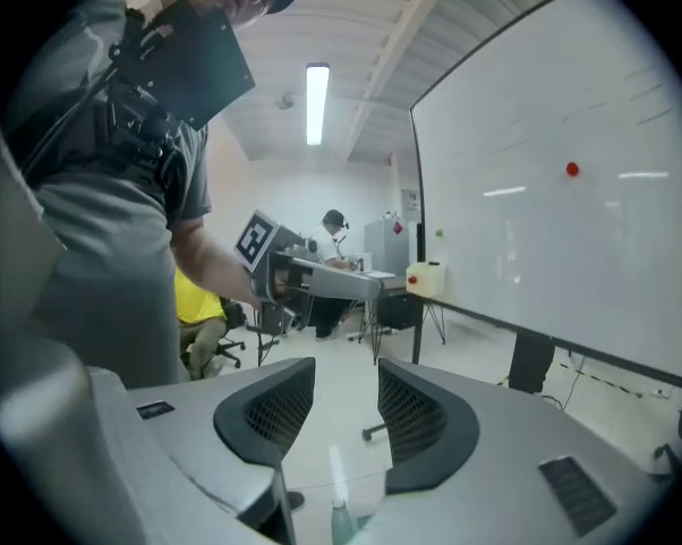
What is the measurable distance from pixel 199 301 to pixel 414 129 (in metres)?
2.099

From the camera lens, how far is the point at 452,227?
1.864 feet

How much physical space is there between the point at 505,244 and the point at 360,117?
2778 millimetres

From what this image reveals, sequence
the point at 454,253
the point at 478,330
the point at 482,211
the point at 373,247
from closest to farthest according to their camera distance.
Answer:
the point at 482,211
the point at 454,253
the point at 478,330
the point at 373,247

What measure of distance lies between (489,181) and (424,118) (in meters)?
0.484

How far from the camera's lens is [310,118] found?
1.701 m

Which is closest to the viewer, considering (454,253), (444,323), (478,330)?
(454,253)

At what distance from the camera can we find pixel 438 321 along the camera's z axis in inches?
101.38

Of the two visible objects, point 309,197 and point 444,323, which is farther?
point 309,197

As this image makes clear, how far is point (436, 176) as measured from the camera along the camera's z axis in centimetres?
60.3

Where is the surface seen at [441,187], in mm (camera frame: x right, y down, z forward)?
(406, -346, 593)

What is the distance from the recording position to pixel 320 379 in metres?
1.547

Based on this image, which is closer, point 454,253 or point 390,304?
point 454,253

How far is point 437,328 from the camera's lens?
2165mm

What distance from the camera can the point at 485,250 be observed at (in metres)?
0.449

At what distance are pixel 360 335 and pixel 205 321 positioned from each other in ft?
6.137

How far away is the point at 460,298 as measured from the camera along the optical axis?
0.556m

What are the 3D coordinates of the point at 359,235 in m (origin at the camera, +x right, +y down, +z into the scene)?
(0.375, -0.757, 3.399)

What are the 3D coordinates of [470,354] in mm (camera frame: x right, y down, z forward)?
(1494, 954, 1588)

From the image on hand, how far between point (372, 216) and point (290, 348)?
2.849m

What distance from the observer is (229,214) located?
9.504ft

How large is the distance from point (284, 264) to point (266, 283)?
3.3 centimetres

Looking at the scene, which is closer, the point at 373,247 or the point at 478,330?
the point at 478,330
